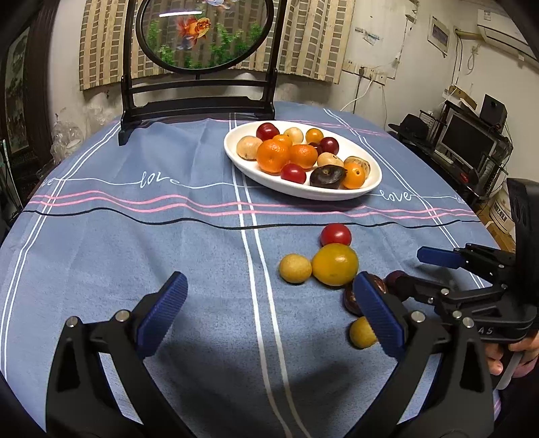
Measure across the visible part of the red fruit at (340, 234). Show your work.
Real size ≈ 3.1 cm
Opposite edges: (320, 235), (351, 234)
Size in pixels = √((351 − 320)² + (235 − 234)²) = 31 px
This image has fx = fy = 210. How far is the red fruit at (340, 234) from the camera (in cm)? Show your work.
Distance from the camera = focal length × real size ÷ size in pixels = 210 × 3.1 ÷ 31 = 21.0 cm
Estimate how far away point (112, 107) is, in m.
0.81
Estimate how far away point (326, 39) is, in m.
0.73
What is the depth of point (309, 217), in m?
0.24
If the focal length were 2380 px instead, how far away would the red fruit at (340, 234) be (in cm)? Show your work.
Distance from the camera = focal length × real size ÷ size in pixels = 2380 × 3.1 ÷ 31 = 238.0 cm
